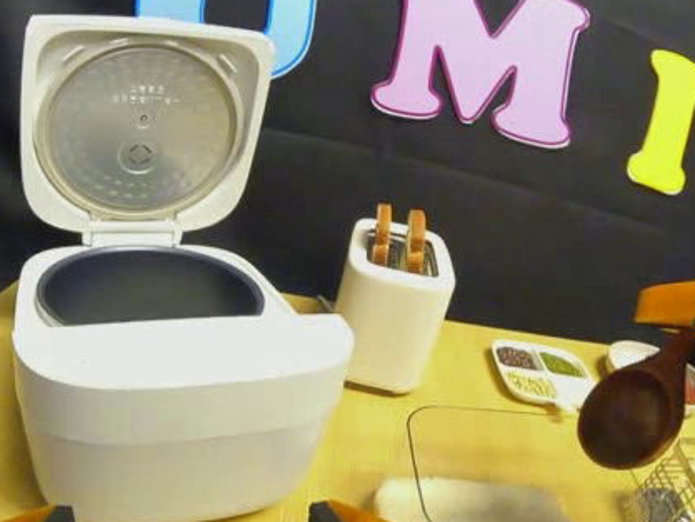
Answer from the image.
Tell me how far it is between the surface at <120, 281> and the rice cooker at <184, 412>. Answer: About 26.4 cm
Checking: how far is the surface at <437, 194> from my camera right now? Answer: About 86.0 cm
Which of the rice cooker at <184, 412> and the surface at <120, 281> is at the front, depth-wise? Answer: The rice cooker at <184, 412>
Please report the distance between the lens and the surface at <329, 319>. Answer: About 36.2 cm
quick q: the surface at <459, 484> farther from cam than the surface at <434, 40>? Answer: No
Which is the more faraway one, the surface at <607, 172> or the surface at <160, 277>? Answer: The surface at <607, 172>
